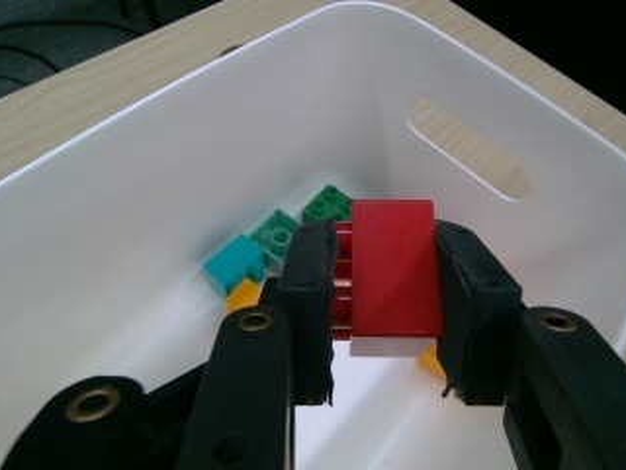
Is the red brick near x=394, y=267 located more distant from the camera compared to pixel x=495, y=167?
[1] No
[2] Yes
1
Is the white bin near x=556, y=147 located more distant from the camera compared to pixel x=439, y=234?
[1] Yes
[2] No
1
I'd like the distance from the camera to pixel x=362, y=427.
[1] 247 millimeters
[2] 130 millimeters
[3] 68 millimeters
1
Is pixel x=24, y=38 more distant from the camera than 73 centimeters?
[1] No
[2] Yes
2
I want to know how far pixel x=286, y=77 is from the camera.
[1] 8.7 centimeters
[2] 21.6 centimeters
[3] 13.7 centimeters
2
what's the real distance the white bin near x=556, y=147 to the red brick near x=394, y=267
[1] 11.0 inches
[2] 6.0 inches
2
